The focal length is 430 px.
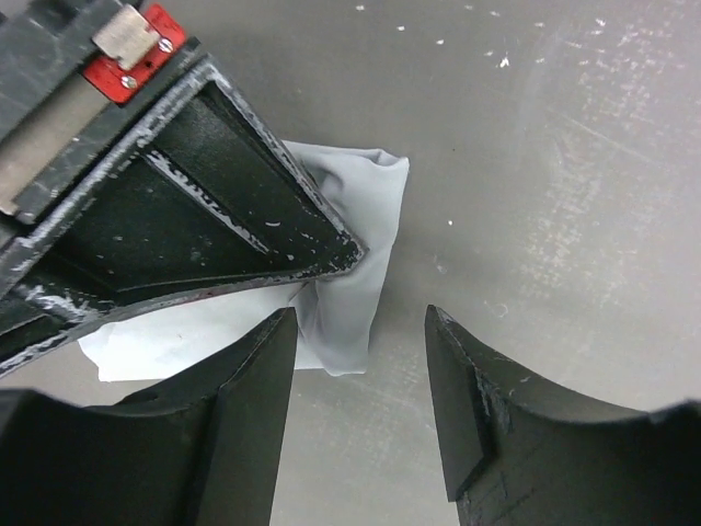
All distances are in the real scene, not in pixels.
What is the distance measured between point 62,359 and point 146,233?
154mm

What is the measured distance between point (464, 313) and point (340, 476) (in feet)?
0.310

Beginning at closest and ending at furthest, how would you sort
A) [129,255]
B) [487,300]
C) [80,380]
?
[129,255]
[487,300]
[80,380]

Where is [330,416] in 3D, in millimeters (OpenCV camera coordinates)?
(-11, 66, 184)

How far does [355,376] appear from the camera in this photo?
17.7 cm

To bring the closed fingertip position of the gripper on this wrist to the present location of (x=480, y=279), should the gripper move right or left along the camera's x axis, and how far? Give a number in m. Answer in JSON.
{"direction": "right", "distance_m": 0.044}

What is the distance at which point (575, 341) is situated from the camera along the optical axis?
153 millimetres

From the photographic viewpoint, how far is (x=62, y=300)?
0.093 metres

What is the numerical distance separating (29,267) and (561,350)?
16.0 centimetres

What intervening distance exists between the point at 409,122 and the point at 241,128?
67 millimetres

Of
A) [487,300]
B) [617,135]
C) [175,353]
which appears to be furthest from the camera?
[175,353]

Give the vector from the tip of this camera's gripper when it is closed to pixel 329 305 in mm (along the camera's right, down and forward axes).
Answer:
(-11, -4, 11)

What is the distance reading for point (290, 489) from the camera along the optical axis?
0.650ft

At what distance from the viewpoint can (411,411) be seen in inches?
6.88

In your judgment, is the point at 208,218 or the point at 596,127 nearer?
the point at 208,218

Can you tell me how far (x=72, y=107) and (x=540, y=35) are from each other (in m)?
0.132

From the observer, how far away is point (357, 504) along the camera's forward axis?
0.191 meters

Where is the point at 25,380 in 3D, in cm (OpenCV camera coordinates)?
(-17.4, 6.1, 22.2)

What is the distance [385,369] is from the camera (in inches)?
6.82

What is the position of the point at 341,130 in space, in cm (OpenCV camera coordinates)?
(-0.5, -4.8, 15.6)

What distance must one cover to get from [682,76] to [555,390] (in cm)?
11.4

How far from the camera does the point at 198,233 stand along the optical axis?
4.42 inches

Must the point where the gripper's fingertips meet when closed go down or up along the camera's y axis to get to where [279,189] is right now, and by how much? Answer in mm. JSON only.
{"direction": "up", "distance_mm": 40}

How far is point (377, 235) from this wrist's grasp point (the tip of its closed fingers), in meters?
0.030

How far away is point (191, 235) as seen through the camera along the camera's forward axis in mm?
111

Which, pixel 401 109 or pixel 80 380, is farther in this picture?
pixel 80 380

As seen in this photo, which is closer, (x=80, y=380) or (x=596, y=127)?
(x=596, y=127)
